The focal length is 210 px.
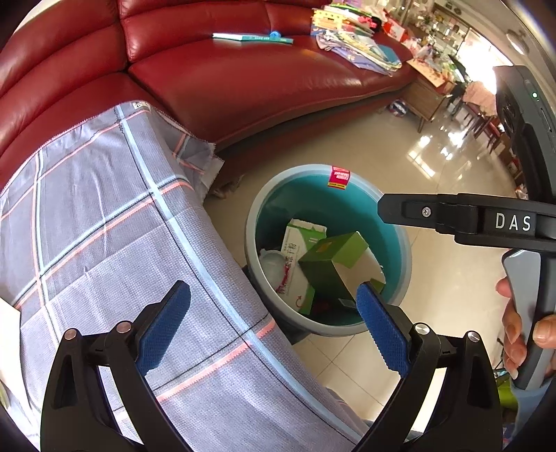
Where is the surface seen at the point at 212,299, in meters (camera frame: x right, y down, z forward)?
(-0.044, 0.054, 0.148)

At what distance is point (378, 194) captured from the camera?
299 millimetres

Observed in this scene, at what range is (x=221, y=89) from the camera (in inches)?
16.16

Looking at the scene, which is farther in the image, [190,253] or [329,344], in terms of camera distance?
[329,344]

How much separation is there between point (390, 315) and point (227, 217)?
2.215 ft

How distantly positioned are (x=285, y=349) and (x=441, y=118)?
2.985m

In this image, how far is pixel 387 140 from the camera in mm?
1160

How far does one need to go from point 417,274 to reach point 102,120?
3.561 ft

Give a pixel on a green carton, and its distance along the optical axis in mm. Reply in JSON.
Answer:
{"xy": [333, 259], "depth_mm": 252}

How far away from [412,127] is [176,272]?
195.6cm

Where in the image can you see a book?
(253,37)

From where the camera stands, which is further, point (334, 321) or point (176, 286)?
point (334, 321)

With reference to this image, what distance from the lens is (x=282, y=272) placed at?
348mm

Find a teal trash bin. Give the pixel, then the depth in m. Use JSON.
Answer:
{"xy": [251, 222], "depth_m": 0.239}

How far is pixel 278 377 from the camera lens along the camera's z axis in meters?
0.127

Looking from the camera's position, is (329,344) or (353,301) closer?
(353,301)

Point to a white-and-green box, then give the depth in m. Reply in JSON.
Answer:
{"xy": [299, 243], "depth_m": 0.360}

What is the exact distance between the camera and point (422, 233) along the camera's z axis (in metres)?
0.850

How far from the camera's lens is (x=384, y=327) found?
7.4 cm

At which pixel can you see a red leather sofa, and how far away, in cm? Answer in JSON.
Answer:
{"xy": [244, 80], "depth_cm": 44.3}

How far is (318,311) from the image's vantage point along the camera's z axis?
0.331 m

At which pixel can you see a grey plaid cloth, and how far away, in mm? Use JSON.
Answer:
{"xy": [114, 222], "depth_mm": 159}

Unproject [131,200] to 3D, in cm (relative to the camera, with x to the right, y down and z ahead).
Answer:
(-13.4, -2.4, 17.2)
